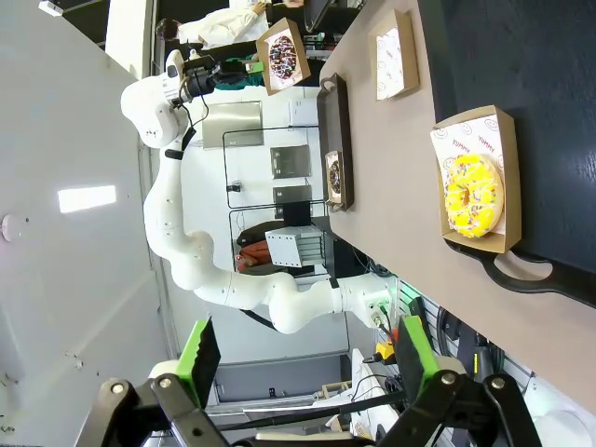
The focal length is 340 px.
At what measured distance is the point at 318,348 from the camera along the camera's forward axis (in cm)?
457.2

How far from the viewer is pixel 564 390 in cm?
22.6

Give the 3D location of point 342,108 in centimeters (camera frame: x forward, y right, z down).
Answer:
(85.1, 11.4, -32.6)

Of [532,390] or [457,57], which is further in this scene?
[532,390]

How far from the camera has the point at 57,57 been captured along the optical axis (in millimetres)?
1730

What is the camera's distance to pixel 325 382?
4.567m

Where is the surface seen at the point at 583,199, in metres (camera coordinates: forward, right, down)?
(0.211, 0.238, -0.027)

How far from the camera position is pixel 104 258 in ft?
8.566

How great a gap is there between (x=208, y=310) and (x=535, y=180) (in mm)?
4405

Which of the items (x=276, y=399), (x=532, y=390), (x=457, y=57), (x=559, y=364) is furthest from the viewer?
(x=276, y=399)

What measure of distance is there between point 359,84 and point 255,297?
67.7 centimetres

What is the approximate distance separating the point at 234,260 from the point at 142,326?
1.456 metres

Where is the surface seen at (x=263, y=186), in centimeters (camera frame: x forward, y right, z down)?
(420.2, -45.3, -56.4)

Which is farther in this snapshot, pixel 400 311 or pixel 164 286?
pixel 164 286

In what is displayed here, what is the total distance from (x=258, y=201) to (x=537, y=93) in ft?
13.293

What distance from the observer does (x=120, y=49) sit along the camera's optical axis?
11.099 ft

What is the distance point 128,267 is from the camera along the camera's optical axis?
3112mm

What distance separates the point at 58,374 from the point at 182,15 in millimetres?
4067

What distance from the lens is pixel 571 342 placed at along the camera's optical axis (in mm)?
228

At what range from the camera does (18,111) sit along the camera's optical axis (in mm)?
1398

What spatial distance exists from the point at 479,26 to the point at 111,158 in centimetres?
325.1

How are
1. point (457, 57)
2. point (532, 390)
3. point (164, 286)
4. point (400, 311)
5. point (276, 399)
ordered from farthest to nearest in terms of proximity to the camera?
point (276, 399) > point (164, 286) > point (400, 311) > point (532, 390) > point (457, 57)

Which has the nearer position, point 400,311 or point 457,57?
point 457,57
